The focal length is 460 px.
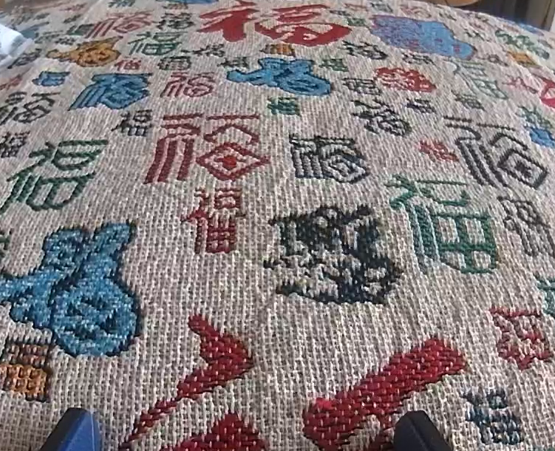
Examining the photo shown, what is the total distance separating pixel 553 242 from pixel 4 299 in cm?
22.5

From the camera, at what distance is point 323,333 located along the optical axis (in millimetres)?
139

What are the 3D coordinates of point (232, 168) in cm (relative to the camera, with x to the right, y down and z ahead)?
(-1.9, -2.5, 19.9)

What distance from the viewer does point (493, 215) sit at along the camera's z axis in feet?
0.611

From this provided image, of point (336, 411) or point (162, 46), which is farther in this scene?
point (162, 46)

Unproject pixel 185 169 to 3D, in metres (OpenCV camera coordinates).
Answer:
(-0.039, -0.025, 0.195)

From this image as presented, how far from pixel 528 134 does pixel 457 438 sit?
0.205 m

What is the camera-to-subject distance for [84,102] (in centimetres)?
24.3

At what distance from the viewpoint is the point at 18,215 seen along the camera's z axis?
0.172 m

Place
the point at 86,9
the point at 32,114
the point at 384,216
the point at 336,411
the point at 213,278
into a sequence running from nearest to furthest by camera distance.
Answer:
1. the point at 336,411
2. the point at 213,278
3. the point at 384,216
4. the point at 32,114
5. the point at 86,9

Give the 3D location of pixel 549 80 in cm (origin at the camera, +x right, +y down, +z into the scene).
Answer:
(23.5, -13.4, 33.2)

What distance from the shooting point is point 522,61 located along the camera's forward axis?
0.356 metres

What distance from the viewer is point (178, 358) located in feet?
0.425

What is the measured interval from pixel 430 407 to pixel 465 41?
35.3 cm

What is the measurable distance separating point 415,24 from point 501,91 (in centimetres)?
13.4

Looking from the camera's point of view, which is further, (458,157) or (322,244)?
(458,157)

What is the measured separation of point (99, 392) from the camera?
119mm

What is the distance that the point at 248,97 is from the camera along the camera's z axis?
9.67 inches

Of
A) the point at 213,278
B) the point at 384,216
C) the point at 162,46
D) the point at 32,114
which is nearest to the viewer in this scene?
the point at 213,278

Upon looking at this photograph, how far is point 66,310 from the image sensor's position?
140mm

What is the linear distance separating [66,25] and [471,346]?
408mm

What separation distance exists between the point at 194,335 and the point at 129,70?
20.9 cm
